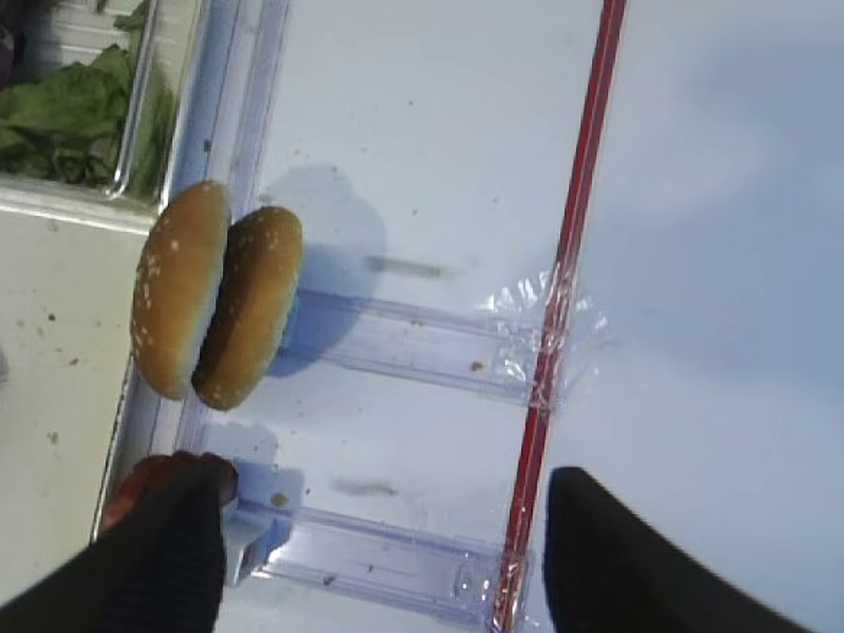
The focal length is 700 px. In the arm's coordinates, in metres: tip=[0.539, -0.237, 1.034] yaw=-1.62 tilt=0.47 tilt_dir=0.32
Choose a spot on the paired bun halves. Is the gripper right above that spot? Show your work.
Paired bun halves: pixel (217, 307)
Where the gripper would land: (463, 424)
Offset right in the picture ≈ -0.089 m
Offset up in the picture ≈ 0.049 m
Picture right, in the arm's axes = (cos(yaw), sin(yaw)) = (cos(-1.62), sin(-1.62)) = (-0.049, -0.999)
Picture up, in the arm's axes = (-sin(yaw), cos(yaw)) = (0.999, -0.049)
Move = offset right · picture right + offset up · picture up = -0.089 · (-0.049, -0.999) + 0.049 · (0.999, -0.049) = (0.053, 0.087) m
Target = tip + move = (0.539, -0.237) + (0.053, 0.087) = (0.592, -0.150) m
Length of the move = √(0.053² + 0.087²) = 0.102 m
Lined up (within 0.02 m)? 0.102 ≥ 0.02, so no
